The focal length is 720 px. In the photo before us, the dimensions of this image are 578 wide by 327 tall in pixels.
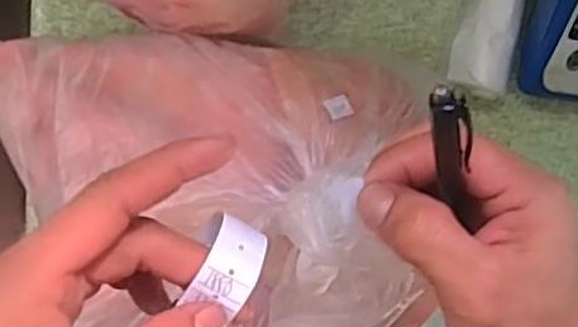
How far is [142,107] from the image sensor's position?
0.403m

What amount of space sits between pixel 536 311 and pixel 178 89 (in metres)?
0.230

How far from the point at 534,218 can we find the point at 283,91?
178 millimetres

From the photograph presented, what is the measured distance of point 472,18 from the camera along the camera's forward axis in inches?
19.55

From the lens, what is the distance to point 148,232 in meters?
0.281

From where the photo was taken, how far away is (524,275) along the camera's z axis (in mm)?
264

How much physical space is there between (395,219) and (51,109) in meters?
0.232

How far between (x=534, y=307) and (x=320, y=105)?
17.3 cm

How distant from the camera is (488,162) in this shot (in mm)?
272

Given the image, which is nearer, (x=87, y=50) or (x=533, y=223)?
(x=533, y=223)

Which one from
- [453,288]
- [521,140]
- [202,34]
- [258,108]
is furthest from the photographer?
[521,140]

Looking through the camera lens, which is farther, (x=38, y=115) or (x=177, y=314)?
(x=38, y=115)

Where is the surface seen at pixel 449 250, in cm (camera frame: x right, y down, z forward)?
(5.8, 3.2, 25.9)

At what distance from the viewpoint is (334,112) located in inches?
15.75

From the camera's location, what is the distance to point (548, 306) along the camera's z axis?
26.8 centimetres

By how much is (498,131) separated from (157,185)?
0.323m

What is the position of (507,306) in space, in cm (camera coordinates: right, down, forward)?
(8.0, 5.3, 26.1)

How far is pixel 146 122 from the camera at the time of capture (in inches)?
15.74

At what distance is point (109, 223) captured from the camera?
0.847ft

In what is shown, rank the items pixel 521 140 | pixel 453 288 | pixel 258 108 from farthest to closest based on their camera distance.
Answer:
pixel 521 140 → pixel 258 108 → pixel 453 288

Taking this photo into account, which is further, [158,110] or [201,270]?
[158,110]

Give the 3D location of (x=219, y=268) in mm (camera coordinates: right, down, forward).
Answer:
(-26, 40, 284)

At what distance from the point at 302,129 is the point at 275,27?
3.43 inches
